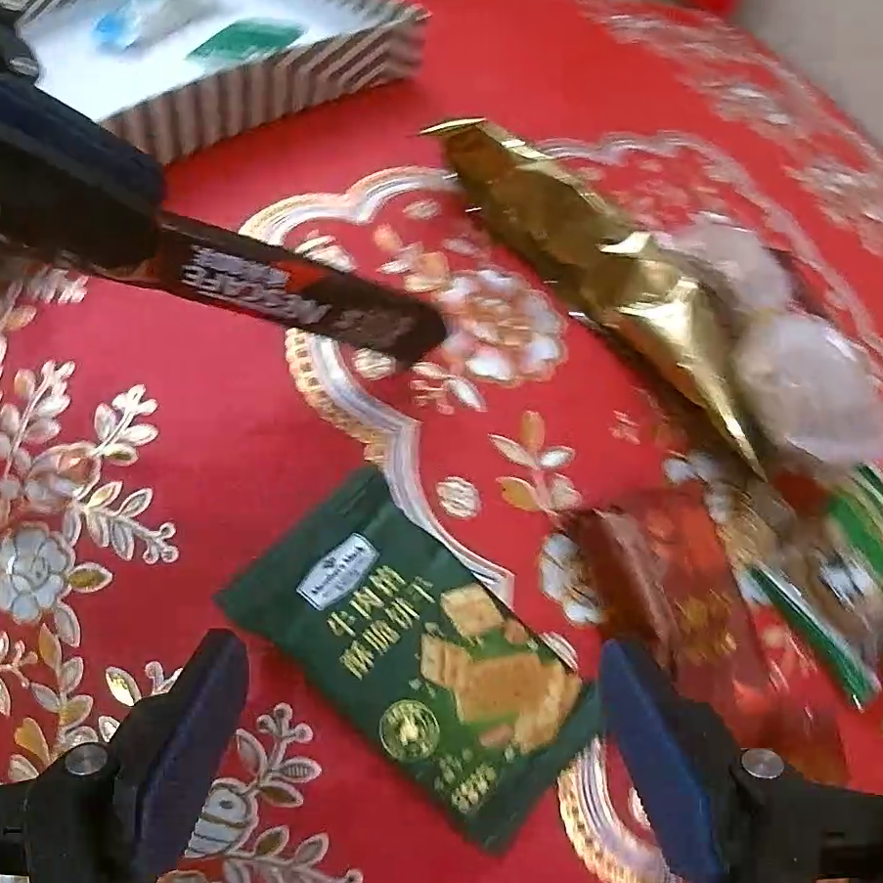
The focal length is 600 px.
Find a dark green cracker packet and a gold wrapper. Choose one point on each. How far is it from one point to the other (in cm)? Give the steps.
Dark green cracker packet: at (392, 631), depth ≈ 14.2 cm
Gold wrapper: at (632, 286), depth ≈ 18.2 cm
Gap across the image ≈ 12.7 cm
Depth gap = 18.2 - 14.2 = 4.0 cm
Distance = √(gap across the image² + depth gap²) = √(12.7² + 4.0²) = 13.3 cm
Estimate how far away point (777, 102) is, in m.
0.342
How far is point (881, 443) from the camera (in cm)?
16.2
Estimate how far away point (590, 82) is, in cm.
28.3
